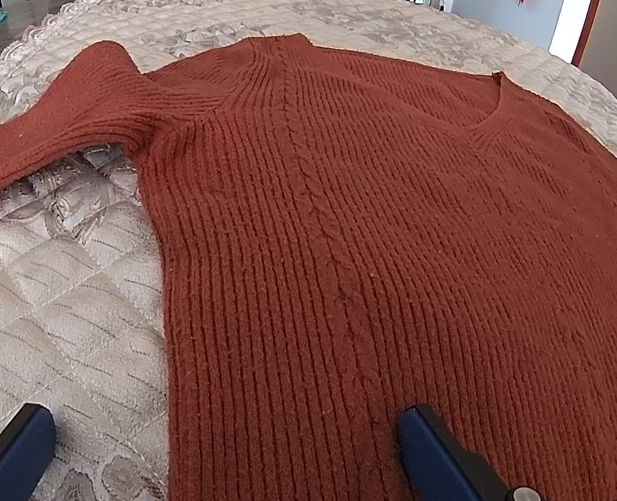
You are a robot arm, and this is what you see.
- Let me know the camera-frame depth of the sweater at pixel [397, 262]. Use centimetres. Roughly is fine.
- around 15 centimetres
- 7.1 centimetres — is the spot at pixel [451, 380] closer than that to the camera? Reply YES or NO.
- NO
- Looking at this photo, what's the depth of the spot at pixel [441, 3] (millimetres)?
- around 3053 millimetres
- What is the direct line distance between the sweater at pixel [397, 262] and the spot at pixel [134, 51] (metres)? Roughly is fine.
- around 0.27 metres
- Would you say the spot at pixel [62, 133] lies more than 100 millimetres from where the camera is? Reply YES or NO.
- YES
